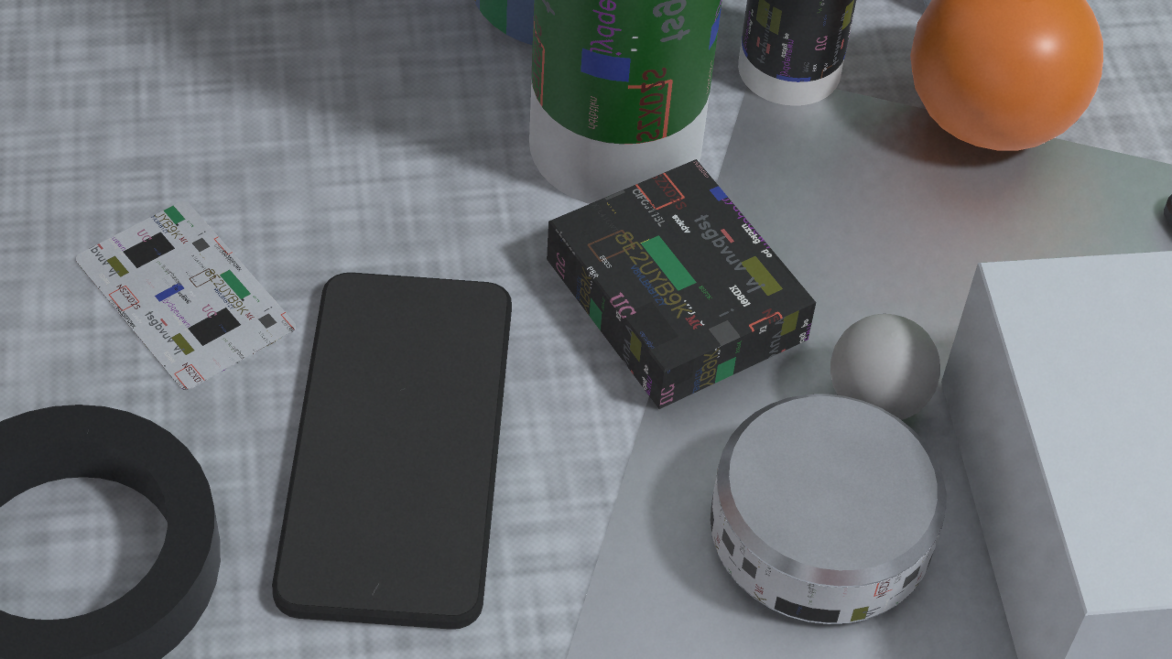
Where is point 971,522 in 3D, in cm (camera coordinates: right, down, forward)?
(14.8, 7.4, 79.0)

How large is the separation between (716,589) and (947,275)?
0.187 metres

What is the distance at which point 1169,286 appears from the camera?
76.7cm

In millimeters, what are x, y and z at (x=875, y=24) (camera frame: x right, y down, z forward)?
(135, -142, 959)

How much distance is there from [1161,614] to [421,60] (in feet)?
1.384

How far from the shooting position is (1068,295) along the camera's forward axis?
76.2 cm

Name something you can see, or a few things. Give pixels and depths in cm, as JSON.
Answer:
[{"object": "ball", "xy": [886, 364], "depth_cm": 78.6}, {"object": "card", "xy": [185, 295], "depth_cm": 84.0}]

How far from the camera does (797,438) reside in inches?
30.20

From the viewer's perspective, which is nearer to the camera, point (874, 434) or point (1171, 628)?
point (1171, 628)

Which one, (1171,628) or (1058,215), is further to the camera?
(1058,215)

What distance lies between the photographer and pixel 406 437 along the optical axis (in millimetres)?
792

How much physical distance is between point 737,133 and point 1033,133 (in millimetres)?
128

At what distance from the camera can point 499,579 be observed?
765 millimetres

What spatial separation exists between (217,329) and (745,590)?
0.239 meters

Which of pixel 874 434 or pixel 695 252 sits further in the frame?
pixel 695 252

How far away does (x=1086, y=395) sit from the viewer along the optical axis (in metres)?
0.733

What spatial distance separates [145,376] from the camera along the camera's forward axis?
2.672 feet

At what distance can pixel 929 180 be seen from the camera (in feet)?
2.948
